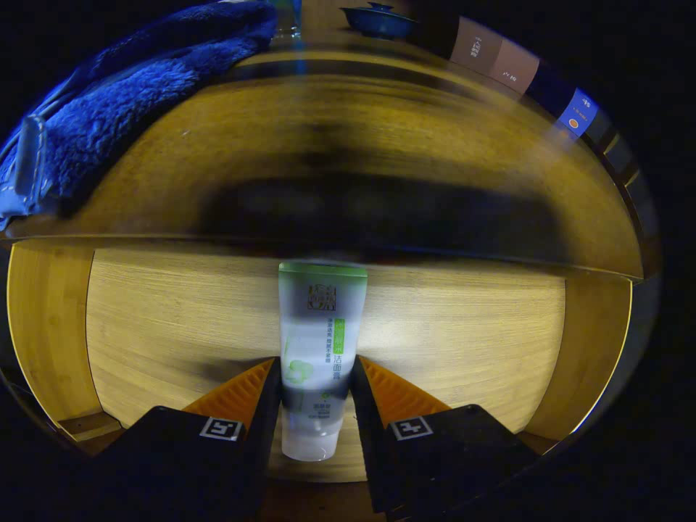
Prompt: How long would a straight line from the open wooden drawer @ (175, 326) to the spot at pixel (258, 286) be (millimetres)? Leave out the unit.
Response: 76

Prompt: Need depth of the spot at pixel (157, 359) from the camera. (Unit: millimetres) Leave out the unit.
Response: 123

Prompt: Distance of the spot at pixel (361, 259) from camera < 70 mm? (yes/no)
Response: no

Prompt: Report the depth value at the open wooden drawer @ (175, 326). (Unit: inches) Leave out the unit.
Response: 5.3

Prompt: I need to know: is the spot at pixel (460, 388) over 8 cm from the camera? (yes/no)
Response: yes

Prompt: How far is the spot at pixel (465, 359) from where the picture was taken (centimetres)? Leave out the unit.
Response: 15.6

